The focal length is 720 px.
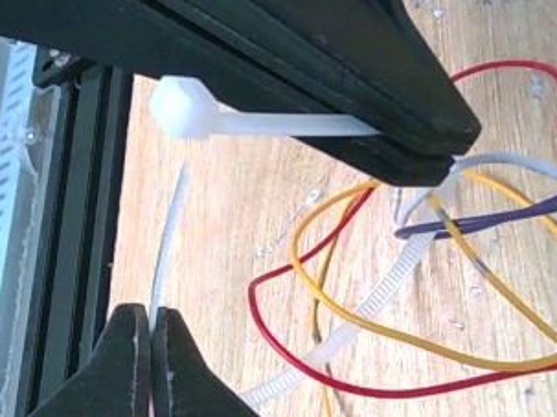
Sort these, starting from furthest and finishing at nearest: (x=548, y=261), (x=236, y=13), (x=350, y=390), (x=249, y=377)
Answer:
1. (x=249, y=377)
2. (x=350, y=390)
3. (x=548, y=261)
4. (x=236, y=13)

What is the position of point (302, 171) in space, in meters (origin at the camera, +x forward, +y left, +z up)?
(0.276, -0.008, 0.014)

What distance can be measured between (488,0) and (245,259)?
0.123 m

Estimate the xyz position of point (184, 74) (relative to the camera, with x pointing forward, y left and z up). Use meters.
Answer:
(0.120, 0.016, 0.022)

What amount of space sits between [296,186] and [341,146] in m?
0.153

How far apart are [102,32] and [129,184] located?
23.0 centimetres

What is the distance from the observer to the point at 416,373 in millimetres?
220

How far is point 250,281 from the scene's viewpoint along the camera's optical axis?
10.80 inches

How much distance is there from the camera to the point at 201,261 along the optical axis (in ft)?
0.972

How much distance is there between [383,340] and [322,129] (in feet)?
0.423

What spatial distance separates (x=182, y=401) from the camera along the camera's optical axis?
9.1cm

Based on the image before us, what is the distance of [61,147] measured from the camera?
39.3 centimetres

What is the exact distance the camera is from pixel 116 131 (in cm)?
36.6

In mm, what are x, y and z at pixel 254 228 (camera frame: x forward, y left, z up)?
(283, 10, -8)

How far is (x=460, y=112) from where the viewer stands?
118mm

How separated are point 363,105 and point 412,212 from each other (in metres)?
0.129

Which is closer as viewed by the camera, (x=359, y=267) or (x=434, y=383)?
(x=434, y=383)

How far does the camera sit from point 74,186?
37.3cm

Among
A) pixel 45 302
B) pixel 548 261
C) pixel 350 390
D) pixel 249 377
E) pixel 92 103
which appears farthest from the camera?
pixel 92 103

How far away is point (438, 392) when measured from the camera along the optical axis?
21.3 centimetres

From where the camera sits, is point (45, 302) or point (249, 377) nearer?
point (249, 377)

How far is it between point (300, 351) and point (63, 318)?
14.6 cm

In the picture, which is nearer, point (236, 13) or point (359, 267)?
point (236, 13)
